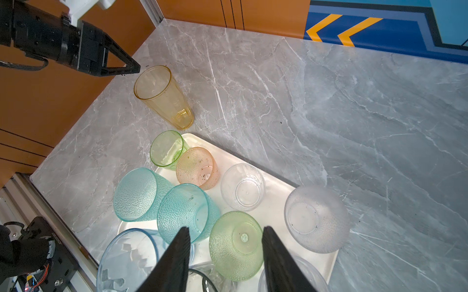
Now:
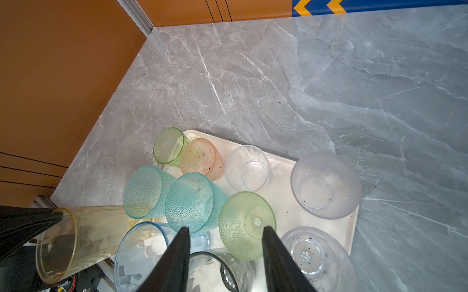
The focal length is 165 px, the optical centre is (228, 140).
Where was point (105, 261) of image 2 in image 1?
[83, 254]
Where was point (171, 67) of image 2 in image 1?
[177, 64]
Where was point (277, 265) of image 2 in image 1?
on the gripper
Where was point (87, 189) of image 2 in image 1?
[72, 175]
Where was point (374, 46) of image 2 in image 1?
[375, 86]
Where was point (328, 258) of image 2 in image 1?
hidden
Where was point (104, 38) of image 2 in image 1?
[110, 20]
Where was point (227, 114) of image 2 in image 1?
[228, 123]
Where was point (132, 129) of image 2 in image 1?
[128, 120]
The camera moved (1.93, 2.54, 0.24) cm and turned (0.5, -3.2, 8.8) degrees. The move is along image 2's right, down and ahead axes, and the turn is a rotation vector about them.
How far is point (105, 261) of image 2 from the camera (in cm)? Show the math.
In image 1: (83, 254)
Lens distortion: small, but non-square pixels can throw off triangulation
Depth by eye ~ 38.5 cm
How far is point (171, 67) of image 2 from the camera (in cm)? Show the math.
In image 1: (177, 64)
Lens distortion: small
With the camera's turn undone = (177, 64) rotated by (-0.5, 3.2, -8.8) degrees = (176, 75)
Shift in y = 75 - 67 = 8 px, too small to triangulate
Depth by eye ~ 56.0 cm
